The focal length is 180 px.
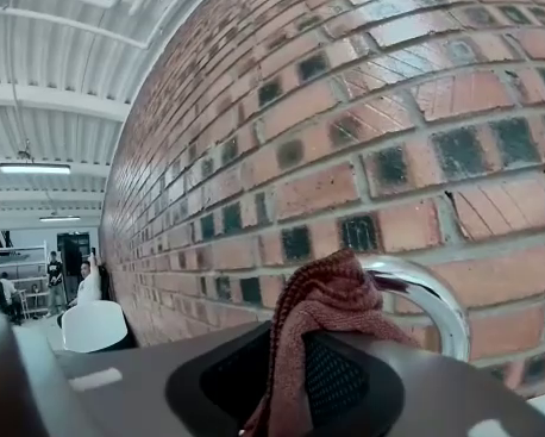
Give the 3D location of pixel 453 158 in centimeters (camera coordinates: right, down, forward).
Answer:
(16.7, -6.1, 11.7)

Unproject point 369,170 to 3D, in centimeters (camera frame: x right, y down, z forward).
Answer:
(10.0, -5.2, 17.0)

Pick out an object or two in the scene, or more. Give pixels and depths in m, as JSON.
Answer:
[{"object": "cloth", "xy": [317, 306], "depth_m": 0.088}, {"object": "faucet", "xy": [439, 294], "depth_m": 0.069}]

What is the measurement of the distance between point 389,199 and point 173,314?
0.642 m

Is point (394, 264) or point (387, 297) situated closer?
point (394, 264)

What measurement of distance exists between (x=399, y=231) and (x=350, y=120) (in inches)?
5.28

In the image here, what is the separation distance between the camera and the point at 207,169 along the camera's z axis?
0.357m

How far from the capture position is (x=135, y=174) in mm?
833

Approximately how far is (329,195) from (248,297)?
0.666 ft

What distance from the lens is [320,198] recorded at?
20.4cm

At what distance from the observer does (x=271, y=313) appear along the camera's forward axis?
0.805ft

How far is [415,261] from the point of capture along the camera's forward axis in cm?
13.8

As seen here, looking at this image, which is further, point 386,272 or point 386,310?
point 386,310

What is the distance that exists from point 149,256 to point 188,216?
398mm

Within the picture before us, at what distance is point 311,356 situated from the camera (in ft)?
0.257

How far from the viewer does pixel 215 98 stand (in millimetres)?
357

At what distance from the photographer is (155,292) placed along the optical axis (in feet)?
1.988

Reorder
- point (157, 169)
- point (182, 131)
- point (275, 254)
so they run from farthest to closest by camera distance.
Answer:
point (157, 169), point (182, 131), point (275, 254)
